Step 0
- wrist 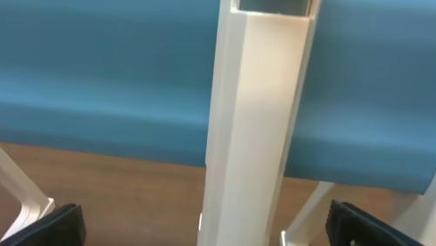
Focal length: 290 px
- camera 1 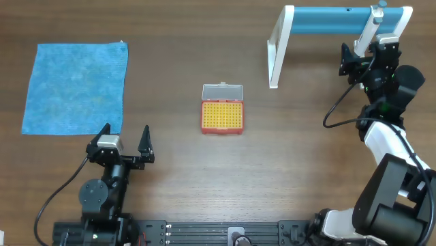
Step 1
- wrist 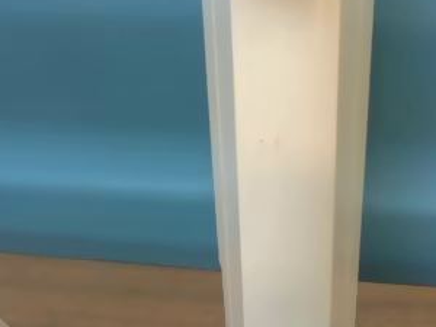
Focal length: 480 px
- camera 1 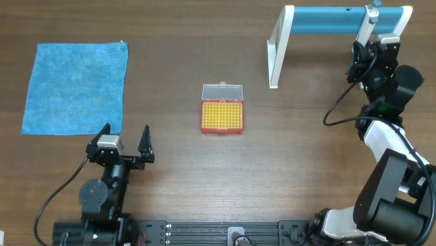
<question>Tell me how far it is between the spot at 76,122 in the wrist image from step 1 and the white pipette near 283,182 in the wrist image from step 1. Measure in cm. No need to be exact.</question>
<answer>6</answer>
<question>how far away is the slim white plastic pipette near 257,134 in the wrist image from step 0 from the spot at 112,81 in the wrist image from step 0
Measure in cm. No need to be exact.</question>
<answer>7</answer>
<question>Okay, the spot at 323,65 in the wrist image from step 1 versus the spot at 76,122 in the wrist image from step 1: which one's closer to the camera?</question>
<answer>spot at 323,65 in the wrist image from step 1</answer>
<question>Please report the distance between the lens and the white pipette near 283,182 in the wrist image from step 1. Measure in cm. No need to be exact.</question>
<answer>7</answer>
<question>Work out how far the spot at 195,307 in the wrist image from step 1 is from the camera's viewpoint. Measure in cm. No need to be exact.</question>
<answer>38</answer>
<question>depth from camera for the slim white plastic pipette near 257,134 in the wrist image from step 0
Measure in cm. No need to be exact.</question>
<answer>8</answer>
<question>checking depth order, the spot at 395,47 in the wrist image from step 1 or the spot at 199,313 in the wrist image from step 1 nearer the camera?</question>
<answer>spot at 395,47 in the wrist image from step 1</answer>
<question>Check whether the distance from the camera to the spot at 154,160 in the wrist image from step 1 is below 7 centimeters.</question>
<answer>No.</answer>
